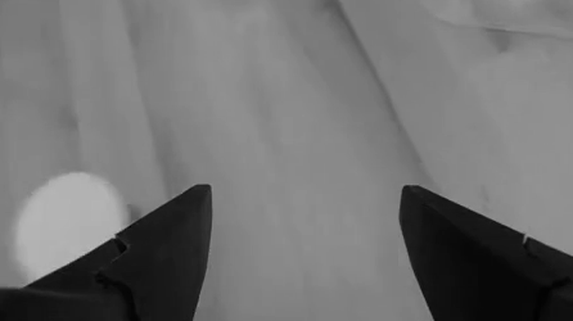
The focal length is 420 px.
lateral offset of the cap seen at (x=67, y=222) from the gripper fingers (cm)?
9.6 centimeters left
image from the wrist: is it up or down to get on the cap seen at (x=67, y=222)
down
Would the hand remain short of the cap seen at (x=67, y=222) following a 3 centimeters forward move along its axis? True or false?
true
